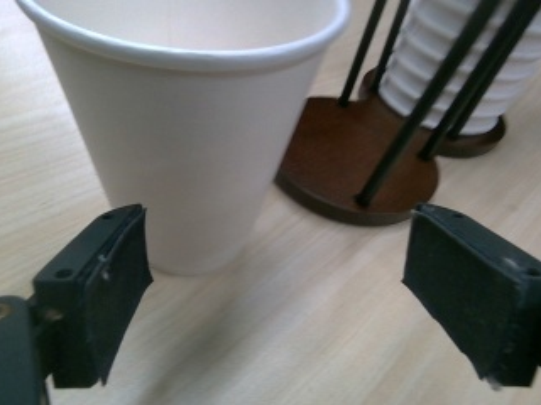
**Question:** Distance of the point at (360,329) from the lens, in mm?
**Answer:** 157 mm

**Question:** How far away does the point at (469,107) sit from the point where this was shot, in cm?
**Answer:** 22.9 cm

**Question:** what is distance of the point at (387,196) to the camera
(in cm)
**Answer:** 20.0 cm

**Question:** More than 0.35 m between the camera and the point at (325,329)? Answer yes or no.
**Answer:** no

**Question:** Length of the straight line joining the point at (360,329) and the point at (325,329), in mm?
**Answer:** 16 mm

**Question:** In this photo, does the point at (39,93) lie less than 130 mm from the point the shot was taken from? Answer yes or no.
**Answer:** no

